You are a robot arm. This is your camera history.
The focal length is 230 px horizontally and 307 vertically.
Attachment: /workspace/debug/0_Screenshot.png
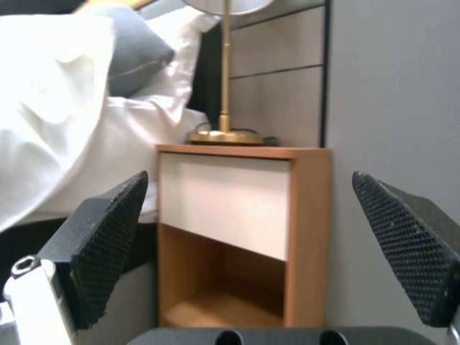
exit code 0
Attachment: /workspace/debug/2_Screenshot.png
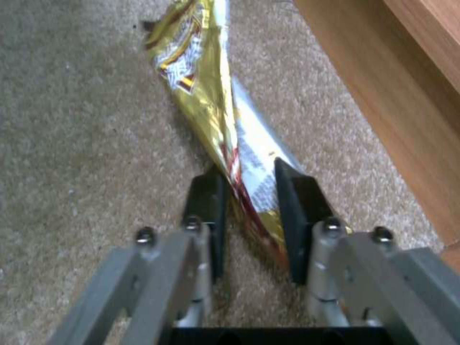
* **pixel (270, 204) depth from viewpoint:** 12.0cm.
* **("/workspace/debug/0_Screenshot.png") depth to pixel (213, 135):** 57.7cm.
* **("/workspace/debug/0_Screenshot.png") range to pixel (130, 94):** 64.3cm.
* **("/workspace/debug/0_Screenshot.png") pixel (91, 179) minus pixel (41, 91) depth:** 15.2cm.
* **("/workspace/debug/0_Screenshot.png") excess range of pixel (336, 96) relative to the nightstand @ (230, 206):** 15.3cm.
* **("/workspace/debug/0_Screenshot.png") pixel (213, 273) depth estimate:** 86.0cm.
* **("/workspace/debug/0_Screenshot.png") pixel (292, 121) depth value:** 73.3cm.
